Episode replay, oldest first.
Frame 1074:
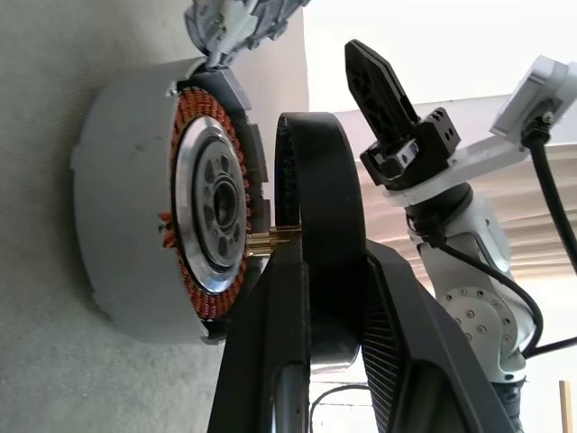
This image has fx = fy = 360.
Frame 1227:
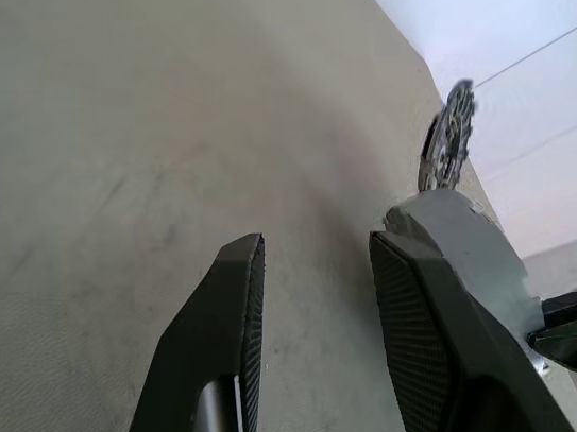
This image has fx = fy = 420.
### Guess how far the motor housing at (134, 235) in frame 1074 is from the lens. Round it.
Roughly 4 inches.

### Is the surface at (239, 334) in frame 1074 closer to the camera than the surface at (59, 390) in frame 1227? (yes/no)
Yes.

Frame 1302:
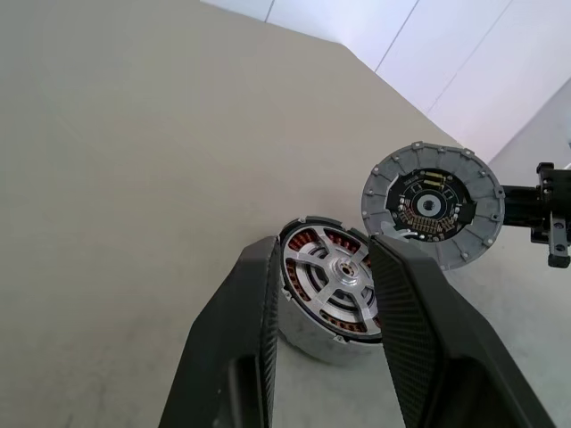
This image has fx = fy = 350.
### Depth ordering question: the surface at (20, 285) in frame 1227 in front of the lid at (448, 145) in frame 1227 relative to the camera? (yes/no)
Yes.

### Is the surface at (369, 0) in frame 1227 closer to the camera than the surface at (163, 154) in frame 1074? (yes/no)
No.

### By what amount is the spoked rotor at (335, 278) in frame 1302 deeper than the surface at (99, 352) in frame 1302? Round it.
Roughly 2 inches.

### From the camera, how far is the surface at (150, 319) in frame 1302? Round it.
Roughly 7 inches.

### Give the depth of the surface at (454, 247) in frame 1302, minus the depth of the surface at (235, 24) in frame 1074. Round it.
4 inches.

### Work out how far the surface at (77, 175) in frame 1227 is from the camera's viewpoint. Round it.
Roughly 5 inches.

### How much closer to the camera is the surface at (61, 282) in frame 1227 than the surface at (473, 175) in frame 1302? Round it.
4 inches.

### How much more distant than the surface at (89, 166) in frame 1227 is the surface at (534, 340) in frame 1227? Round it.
Roughly 2 inches.

